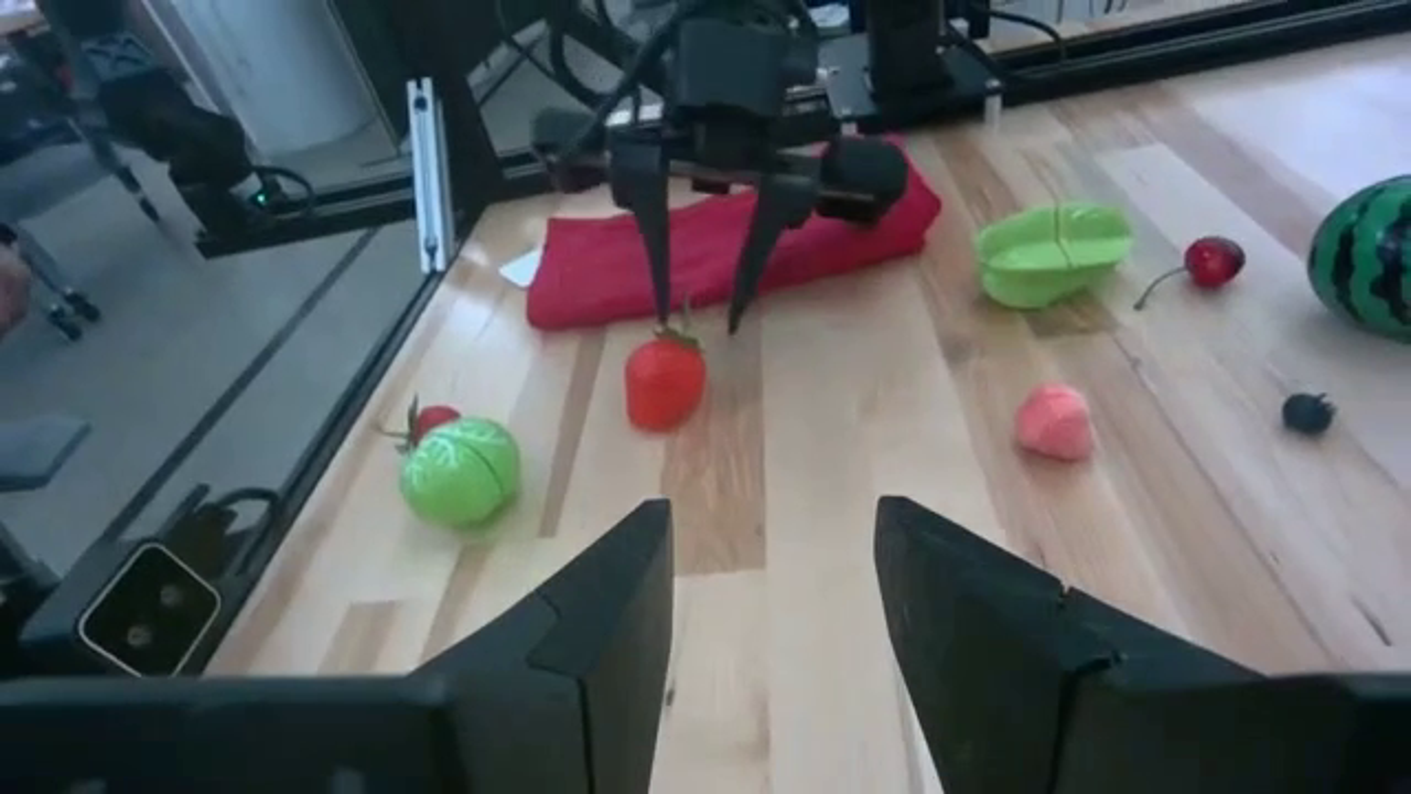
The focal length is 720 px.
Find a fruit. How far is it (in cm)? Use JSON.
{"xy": [464, 462], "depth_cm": 29.7}
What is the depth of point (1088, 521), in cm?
25.7
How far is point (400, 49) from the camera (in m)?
0.53
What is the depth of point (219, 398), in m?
2.09
